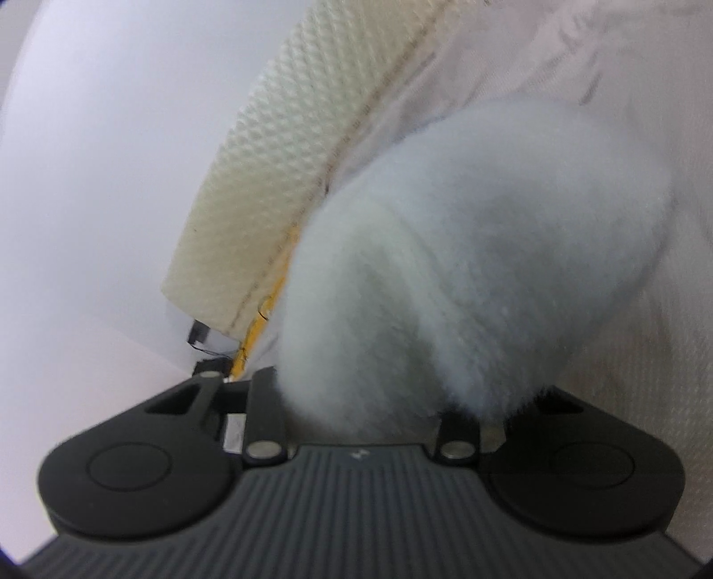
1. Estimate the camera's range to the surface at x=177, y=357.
Its depth is about 140.4cm.
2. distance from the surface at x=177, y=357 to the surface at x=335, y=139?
Somewhere around 125.4cm.
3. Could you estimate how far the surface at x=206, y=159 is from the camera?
About 104.3cm from the camera.
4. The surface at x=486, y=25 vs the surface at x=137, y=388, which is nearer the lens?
Going with the surface at x=486, y=25.
